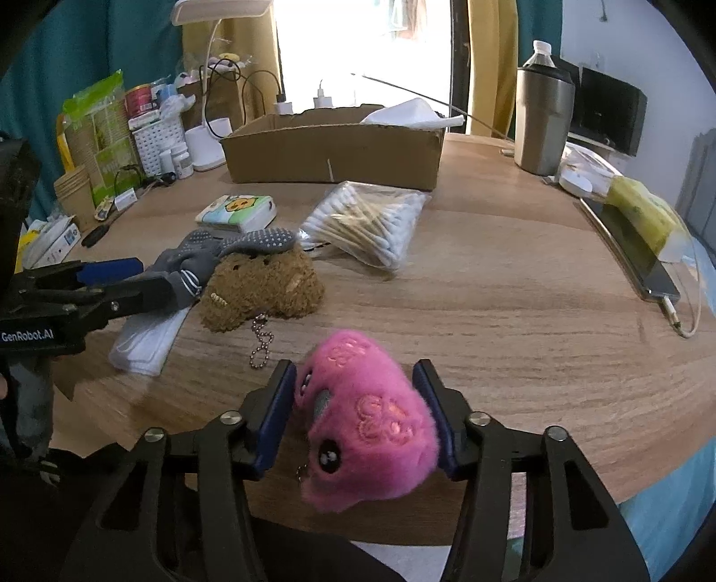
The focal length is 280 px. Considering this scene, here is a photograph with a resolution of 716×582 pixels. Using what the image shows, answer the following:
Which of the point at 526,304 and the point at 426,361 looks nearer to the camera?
the point at 426,361

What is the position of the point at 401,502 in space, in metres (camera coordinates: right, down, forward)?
(0.020, 0.086, 0.088)

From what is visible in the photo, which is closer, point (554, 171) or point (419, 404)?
point (419, 404)

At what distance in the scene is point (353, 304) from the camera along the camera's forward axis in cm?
16.4

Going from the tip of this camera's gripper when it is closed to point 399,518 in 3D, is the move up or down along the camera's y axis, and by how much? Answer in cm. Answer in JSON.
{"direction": "down", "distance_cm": 5.6}

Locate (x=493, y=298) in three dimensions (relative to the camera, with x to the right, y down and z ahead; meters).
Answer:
(0.088, 0.004, 0.158)

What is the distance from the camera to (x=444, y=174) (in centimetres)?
29.4

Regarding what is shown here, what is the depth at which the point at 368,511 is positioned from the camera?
87 millimetres

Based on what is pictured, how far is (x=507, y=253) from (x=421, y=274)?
2.97 inches

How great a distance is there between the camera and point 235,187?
313 millimetres

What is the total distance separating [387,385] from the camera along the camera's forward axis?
0.271 ft

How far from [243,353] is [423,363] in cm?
9.7

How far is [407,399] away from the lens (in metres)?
0.080

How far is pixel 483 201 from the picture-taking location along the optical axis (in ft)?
0.806

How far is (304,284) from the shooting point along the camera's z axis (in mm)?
148

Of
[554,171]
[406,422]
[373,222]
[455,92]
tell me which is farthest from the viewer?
[455,92]

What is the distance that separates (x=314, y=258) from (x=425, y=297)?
82mm

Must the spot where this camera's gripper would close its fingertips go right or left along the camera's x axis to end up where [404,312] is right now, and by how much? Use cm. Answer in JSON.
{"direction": "right", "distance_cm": 2.8}

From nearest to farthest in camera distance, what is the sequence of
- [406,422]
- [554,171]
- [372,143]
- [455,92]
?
1. [406,422]
2. [372,143]
3. [554,171]
4. [455,92]

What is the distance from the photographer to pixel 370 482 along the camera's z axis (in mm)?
64

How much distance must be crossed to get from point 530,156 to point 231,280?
0.396 meters

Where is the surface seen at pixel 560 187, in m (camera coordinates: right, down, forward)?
(0.281, -0.143, 0.278)

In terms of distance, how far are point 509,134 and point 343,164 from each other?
97.5 cm

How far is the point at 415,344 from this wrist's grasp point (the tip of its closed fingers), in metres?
0.035

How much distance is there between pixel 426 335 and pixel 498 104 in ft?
3.494

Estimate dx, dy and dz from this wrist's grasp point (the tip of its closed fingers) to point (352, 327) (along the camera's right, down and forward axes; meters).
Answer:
(-0.002, -0.017, 0.023)

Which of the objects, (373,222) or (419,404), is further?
(373,222)
